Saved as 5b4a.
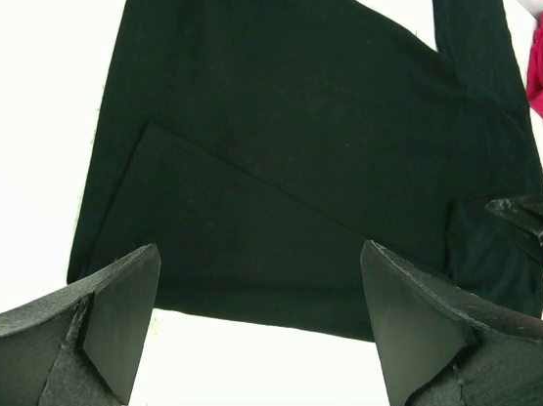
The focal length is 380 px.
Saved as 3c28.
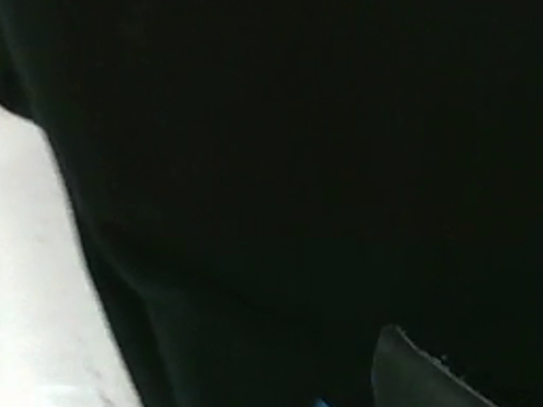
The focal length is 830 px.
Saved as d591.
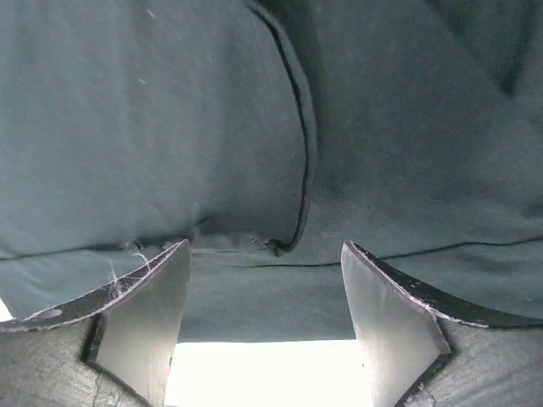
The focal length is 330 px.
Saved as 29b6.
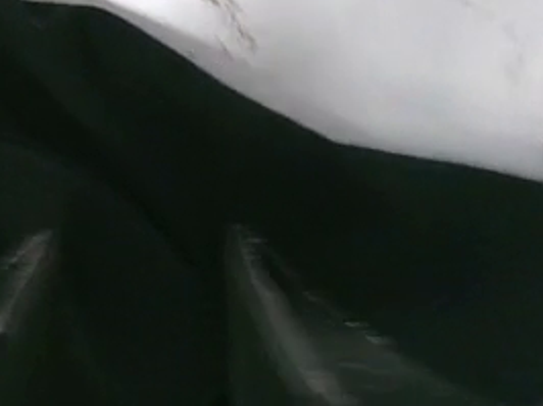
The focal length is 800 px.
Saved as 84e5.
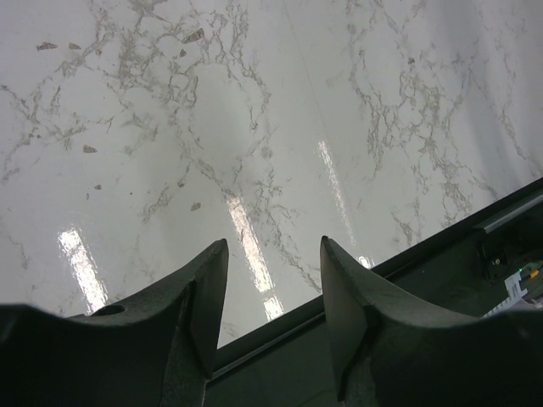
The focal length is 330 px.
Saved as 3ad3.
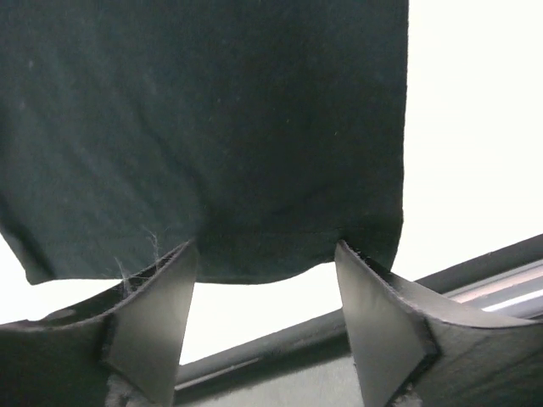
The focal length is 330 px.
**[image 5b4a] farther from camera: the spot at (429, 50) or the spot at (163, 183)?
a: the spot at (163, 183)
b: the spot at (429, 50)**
b

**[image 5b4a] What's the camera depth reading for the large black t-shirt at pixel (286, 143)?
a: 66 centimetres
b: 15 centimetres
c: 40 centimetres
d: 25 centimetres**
c

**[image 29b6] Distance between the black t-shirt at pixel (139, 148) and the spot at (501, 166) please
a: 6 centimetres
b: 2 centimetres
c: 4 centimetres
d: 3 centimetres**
a

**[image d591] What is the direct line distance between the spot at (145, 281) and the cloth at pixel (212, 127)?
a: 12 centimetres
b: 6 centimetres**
a

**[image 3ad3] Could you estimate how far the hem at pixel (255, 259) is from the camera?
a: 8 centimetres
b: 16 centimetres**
b

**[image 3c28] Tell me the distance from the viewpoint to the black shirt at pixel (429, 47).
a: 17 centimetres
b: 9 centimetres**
a

